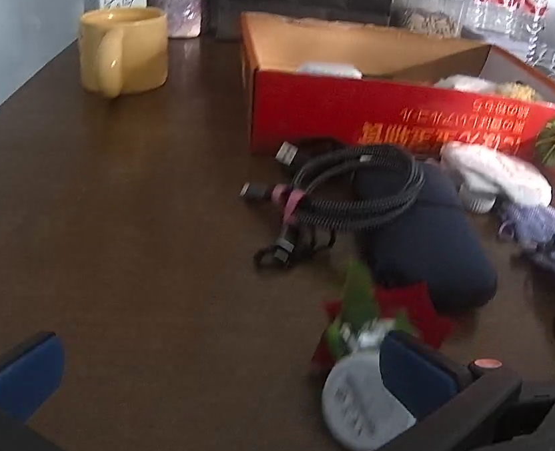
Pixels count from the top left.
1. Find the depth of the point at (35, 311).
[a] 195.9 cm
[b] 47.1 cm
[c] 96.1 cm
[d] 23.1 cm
[d] 23.1 cm
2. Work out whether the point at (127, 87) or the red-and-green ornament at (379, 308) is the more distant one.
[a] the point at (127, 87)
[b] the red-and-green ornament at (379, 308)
[a] the point at (127, 87)
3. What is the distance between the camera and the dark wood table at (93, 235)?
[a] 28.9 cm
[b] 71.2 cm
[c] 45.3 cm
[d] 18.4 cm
[a] 28.9 cm
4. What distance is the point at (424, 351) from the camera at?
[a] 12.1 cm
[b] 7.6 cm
[a] 12.1 cm
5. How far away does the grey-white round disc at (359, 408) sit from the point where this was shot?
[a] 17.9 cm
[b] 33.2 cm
[a] 17.9 cm
